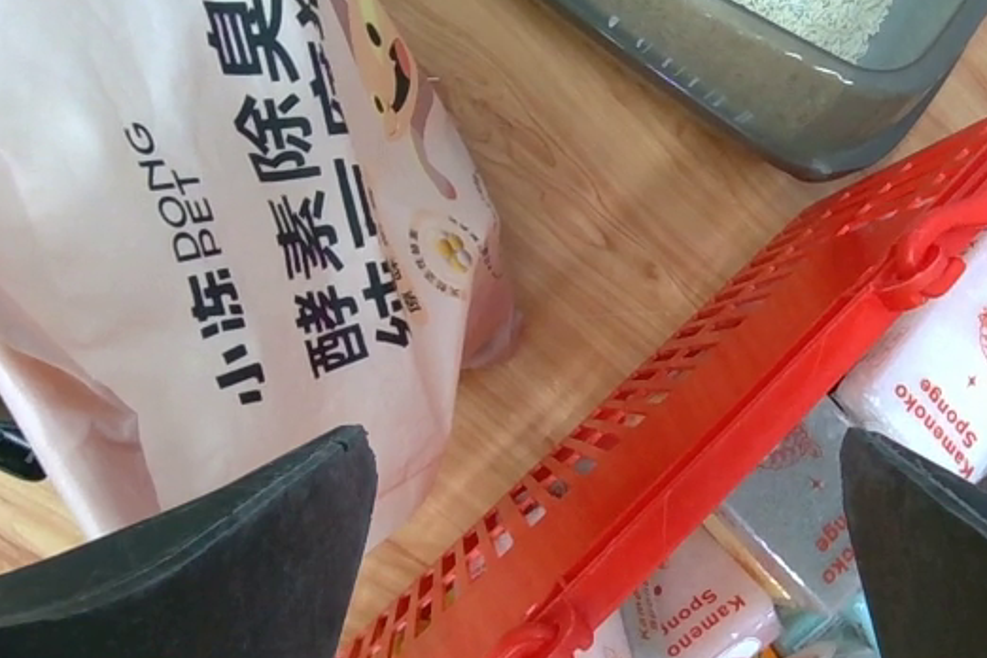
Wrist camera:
To get to the printed paper litter bag at (171, 173), which way along the depth axis does the litter box at (817, 108) move, closer to the camera or farther from it?
Answer: closer
is the printed paper litter bag at (171, 173) left or right of the litter box at (817, 108) in this picture?
Answer: left
